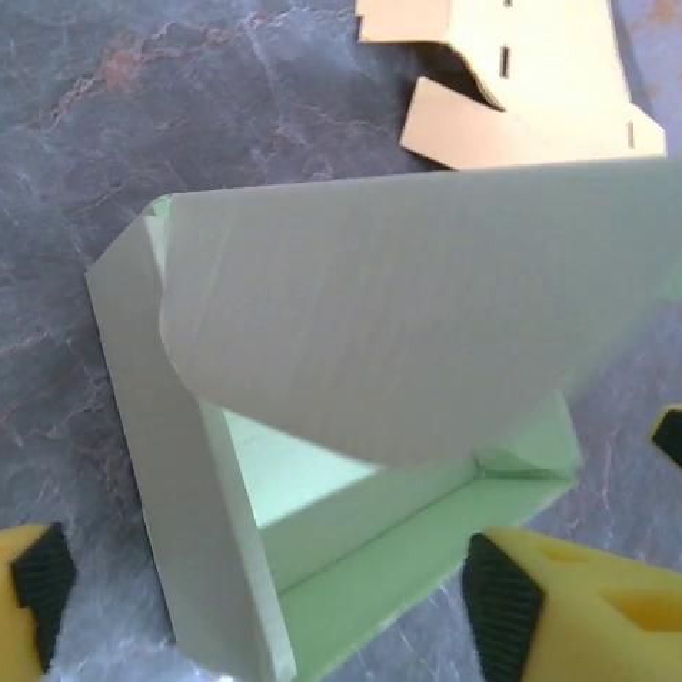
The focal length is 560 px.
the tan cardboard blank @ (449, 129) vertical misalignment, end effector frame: up: 4.9 cm
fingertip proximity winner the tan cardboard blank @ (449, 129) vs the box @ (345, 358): box
